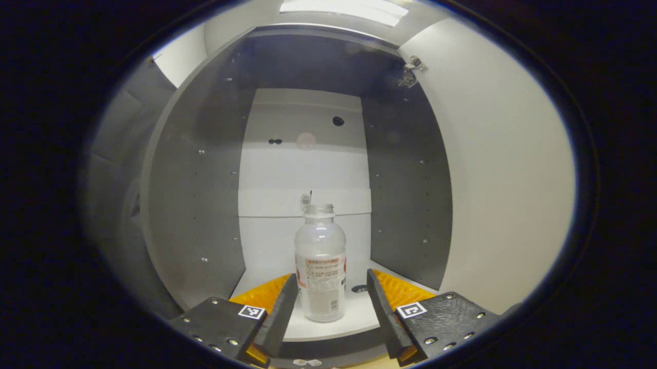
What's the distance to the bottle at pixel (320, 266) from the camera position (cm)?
16.4 cm or so.
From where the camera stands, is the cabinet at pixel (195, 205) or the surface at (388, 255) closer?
The cabinet at pixel (195, 205) is closest.
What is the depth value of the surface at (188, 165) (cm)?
Roughly 14.6 cm from the viewpoint.
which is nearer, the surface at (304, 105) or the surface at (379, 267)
Closer: the surface at (379, 267)
